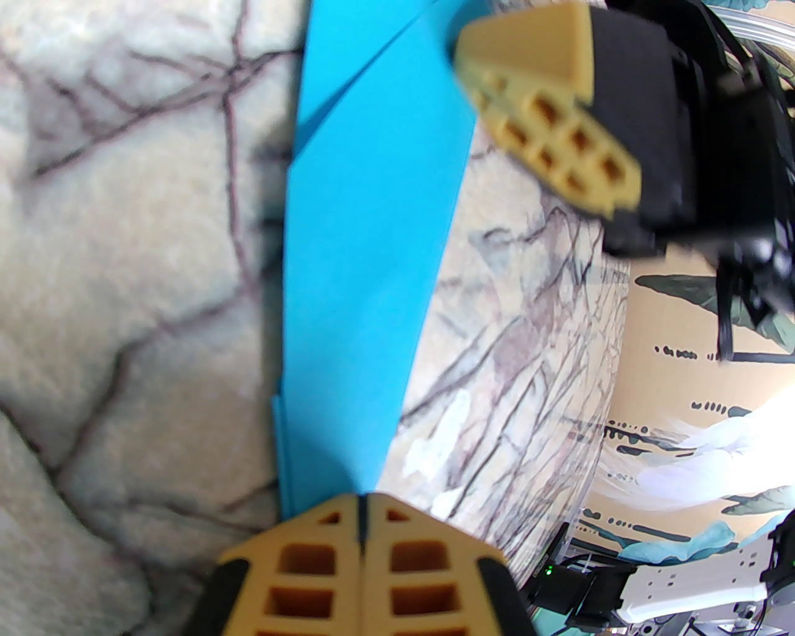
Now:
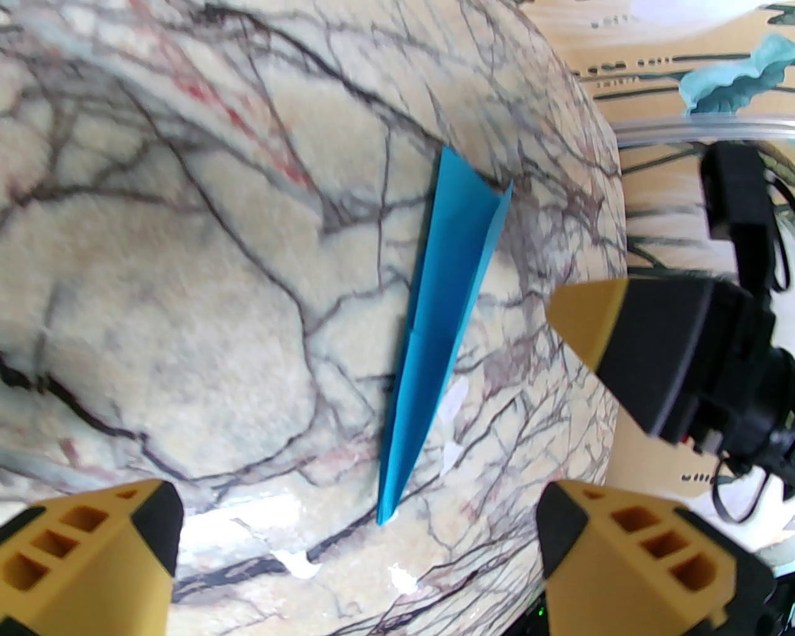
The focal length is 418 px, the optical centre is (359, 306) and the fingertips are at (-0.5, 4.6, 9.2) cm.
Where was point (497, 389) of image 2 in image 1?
[512, 379]
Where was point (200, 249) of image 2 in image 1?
out of view
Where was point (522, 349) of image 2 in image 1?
[544, 302]
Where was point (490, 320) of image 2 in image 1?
[503, 272]
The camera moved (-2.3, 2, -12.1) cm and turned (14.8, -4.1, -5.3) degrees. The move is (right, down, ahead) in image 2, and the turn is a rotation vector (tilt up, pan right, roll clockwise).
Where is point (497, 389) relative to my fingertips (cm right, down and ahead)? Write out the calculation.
Match in image 1: (512, 379)
Lens distortion: small
Corrected for the turn = (512, 379) rotated by (-14.8, 4.1, 5.3) degrees = (549, 520)
Disparity in y = 520 - 389 = 131 px
Pixels from centre = 520 - 306 = 214 px
Depth = (focal length × move down - pixels from centre × move ahead) / disparity = (418 × 2 - 214 × (-12.1)) / 131 = (836 - (-2589.4)) / 131 = 3425.4 / 131 = 26.1 cm
Right of the camera ≈ 9.1 cm
Down from the camera ≈ 5.5 cm
Offset = (right, down, depth) - fingertips = (9.1, 5.5, 26.1) - (-0.5, 4.6, 9.2) = (9.6, 0.9, 16.9) cm
Would the fingertips close on that exact spot? no
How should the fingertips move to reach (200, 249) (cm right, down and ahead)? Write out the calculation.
Match in image 1: out of view, so can't triangulate
Estimated depth ≈ 13.1 cm
Right of the camera ≈ -5.3 cm
Down from the camera ≈ -1.9 cm
Offset = (right, down, depth) - fingertips = (-5.3, -1.9, 13.1) - (-0.5, 4.6, 9.2) = (-4.8, -6.5, 3.9) cm
Would the fingertips close on that exact spot? no
